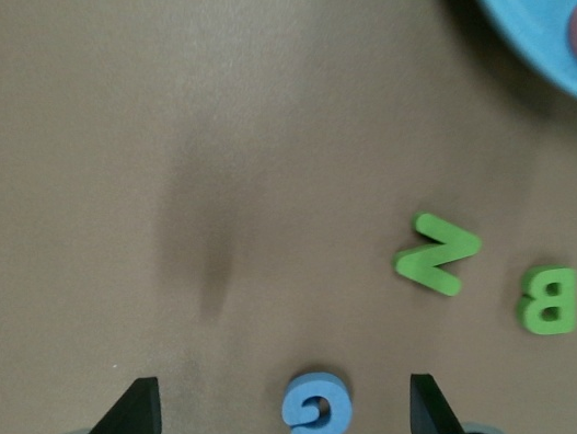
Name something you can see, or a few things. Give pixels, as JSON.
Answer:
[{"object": "blue plate", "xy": [530, 30]}]

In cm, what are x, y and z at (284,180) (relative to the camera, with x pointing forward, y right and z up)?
(18.6, -0.2, 1.6)

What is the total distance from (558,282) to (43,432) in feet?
0.804

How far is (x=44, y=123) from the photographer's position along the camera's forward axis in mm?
182

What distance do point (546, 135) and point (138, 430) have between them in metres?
0.201

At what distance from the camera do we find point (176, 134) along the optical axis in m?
0.183

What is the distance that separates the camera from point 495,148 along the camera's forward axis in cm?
18.6

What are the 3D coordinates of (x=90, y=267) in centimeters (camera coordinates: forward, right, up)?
(18.8, -8.6, -2.2)

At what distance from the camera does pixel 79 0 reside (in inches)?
6.98

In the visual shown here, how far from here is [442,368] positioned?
7.76 inches

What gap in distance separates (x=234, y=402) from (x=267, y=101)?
0.451 ft

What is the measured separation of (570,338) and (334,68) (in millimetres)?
172

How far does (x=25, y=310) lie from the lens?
19.0 cm

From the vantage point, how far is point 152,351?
0.193 metres

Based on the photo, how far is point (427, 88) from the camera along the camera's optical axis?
0.183 meters
